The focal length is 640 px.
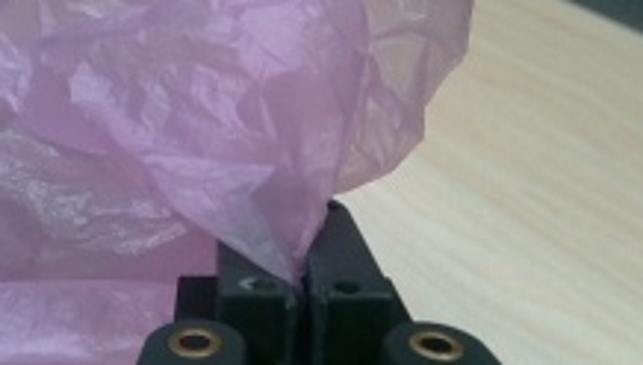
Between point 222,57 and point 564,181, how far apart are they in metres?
0.35

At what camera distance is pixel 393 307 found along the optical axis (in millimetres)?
82

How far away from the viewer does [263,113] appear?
10.0 centimetres

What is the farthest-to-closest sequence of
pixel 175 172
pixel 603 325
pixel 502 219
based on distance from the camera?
pixel 502 219, pixel 603 325, pixel 175 172

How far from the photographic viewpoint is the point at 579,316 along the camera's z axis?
1.191ft

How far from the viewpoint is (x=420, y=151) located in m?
0.43

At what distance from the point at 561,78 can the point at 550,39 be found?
0.04 metres

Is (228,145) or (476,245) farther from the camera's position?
(476,245)

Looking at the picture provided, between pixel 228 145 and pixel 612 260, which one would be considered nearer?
pixel 228 145

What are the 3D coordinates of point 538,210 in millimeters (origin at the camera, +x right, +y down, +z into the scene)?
(125, 17, 404)

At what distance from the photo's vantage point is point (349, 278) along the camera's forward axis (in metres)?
0.08

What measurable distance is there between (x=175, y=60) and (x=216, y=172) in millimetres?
22

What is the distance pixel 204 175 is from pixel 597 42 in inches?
18.02

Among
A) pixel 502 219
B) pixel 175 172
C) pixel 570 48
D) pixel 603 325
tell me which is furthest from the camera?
pixel 570 48

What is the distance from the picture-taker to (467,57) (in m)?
0.48

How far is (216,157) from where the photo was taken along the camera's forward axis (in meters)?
0.10

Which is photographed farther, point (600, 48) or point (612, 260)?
point (600, 48)

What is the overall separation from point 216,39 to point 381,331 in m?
0.05

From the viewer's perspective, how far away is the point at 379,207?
0.40m

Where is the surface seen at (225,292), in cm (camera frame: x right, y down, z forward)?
(-1.2, 1.4, 8.1)

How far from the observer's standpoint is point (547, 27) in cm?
50.3

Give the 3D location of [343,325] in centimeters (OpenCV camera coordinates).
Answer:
(0.2, 1.7, 7.9)

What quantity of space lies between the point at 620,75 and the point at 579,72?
26 millimetres
